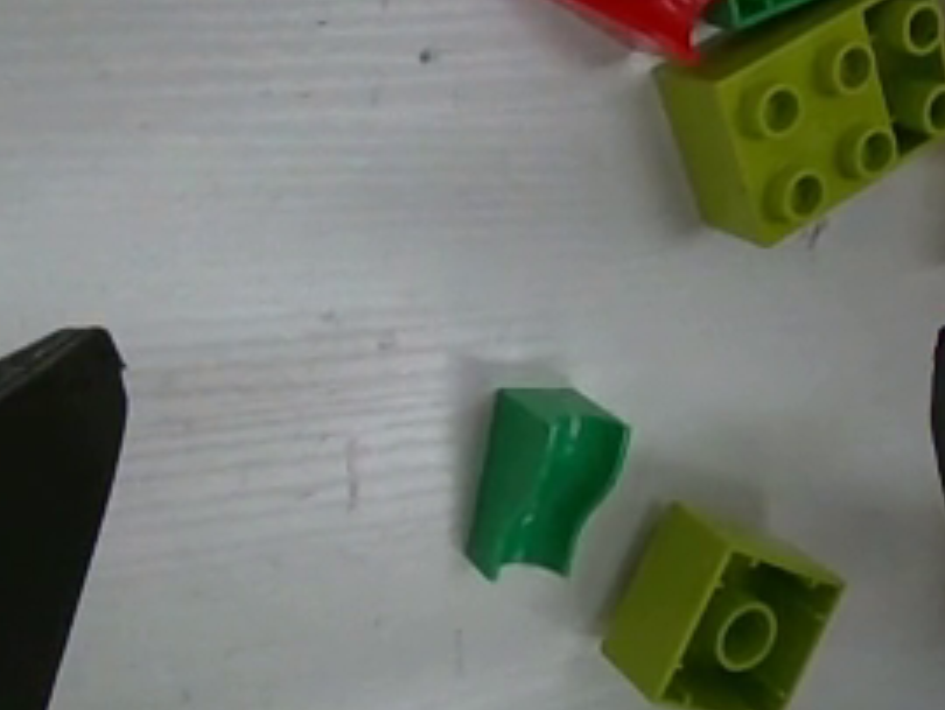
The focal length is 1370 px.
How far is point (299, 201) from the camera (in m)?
0.21
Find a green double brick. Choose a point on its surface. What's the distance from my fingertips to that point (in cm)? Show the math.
Where the fingertips would meet: pixel (516, 361), depth ≈ 14.9 cm
Green double brick: pixel (806, 106), depth ≈ 23.0 cm
Forward = object depth - fingertip depth = 23.0 - 14.9 = 8.1 cm
Right of the fingertips ≈ 4.6 cm
Down from the fingertips ≈ -3.4 cm
Straight-line distance = √(forward² + right² + down²) = √(8.1² + 4.6² + (-3.4)²) = 9.9 cm
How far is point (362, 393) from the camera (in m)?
0.22
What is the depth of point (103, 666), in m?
0.21
